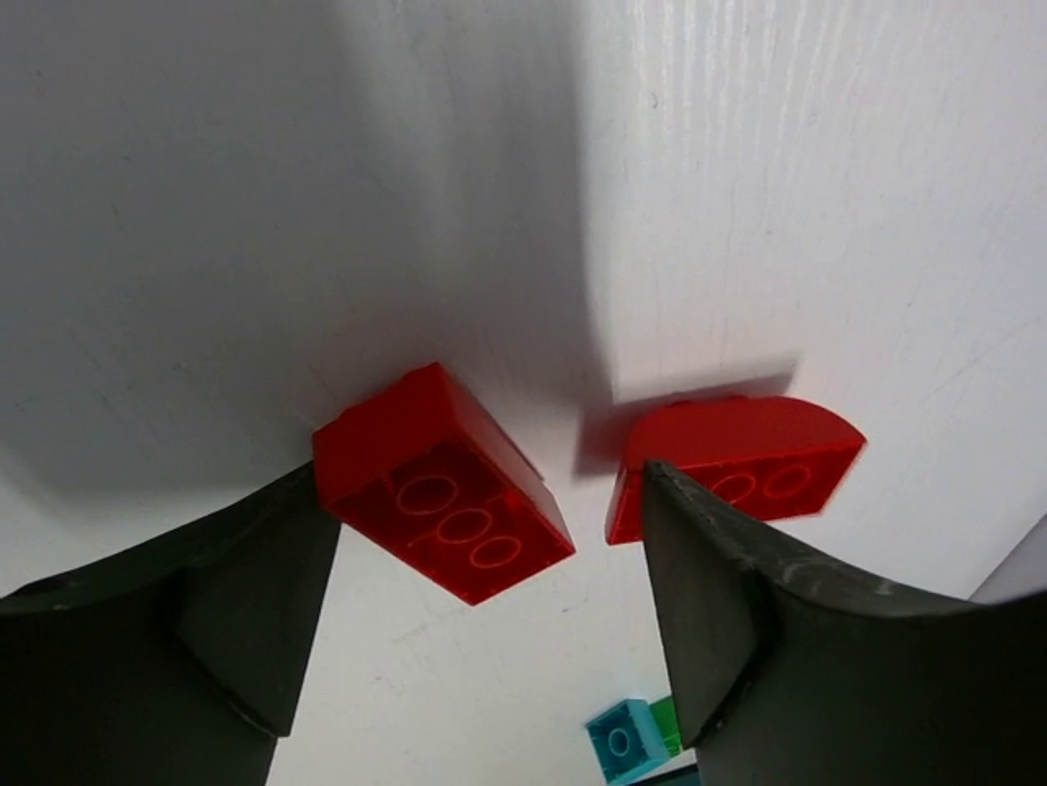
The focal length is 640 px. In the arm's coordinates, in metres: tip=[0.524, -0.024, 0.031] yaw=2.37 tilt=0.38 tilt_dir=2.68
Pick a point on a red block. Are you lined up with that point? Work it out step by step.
Red block: pixel (442, 483)
Where the gripper would land: (488, 471)
Offset right in the picture ~ -0.013 m
Offset up in the picture ~ 0.013 m
Picture right, in the arm's axes = (cos(yaw), sin(yaw)) = (cos(2.37), sin(2.37)) = (-0.717, 0.697)
Picture up, in the arm's axes = (-sin(yaw), cos(yaw)) = (-0.697, -0.717)
Move = offset right * picture right + offset up * picture up = -0.013 * (-0.717, 0.697) + 0.013 * (-0.697, -0.717) = (0.000, -0.018) m
Goal = tip + move = (0.524, -0.024) + (0.000, -0.018) = (0.524, -0.042) m
Length of the move = sqrt(0.000**2 + (-0.018)**2) = 0.018 m
Lined up (within 0.02 m)? 0.018 < 0.02, so yes
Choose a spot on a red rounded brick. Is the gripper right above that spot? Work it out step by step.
Red rounded brick: pixel (736, 459)
Where the gripper would land: (488, 471)
Offset right in the picture ~ 0.057 m
Offset up in the picture ~ -0.001 m
Picture right, in the arm's axes = (cos(yaw), sin(yaw)) = (cos(2.37), sin(2.37)) = (-0.717, 0.697)
Picture up, in the arm's axes = (-sin(yaw), cos(yaw)) = (-0.697, -0.717)
Move = offset right * picture right + offset up * picture up = 0.057 * (-0.717, 0.697) + (-0.001) * (-0.697, -0.717) = (-0.040, 0.040) m
Goal = tip + move = (0.524, -0.024) + (-0.040, 0.040) = (0.484, 0.016) m
Length of the move = sqrt((-0.040)**2 + 0.040**2) = 0.057 m
Lined up (within 0.02 m)? 0.057 >= 0.02, so no
